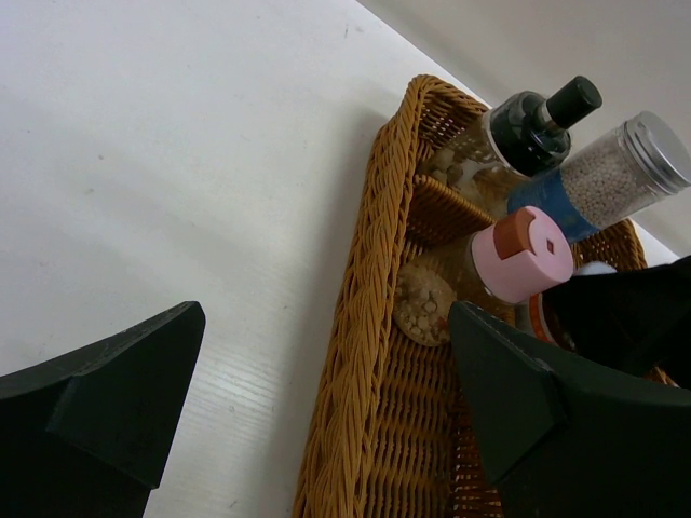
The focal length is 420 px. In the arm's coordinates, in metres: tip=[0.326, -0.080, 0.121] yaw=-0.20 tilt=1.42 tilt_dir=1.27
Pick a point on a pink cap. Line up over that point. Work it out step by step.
Pink cap: pixel (522, 254)
Going straight down, the gripper lands at: (228, 378)
Offset right in the picture ~ 0.111 m
Offset up in the picture ~ 0.052 m
Picture right, in the arm's axes = (cos(yaw), sin(yaw)) = (cos(-0.20), sin(-0.20)) = (0.980, -0.199)
Picture up, in the arm's axes = (-sin(yaw), cos(yaw)) = (0.199, 0.980)
Move = offset right * picture right + offset up * picture up = 0.111 * (0.980, -0.199) + 0.052 * (0.199, 0.980) = (0.119, 0.029) m
Goal = tip + move = (0.326, -0.080) + (0.119, 0.029) = (0.445, -0.051) m
Length of the move = sqrt(0.119**2 + 0.029**2) = 0.122 m
Lined up already (within 0.02 m)? 0.122 >= 0.02, so no
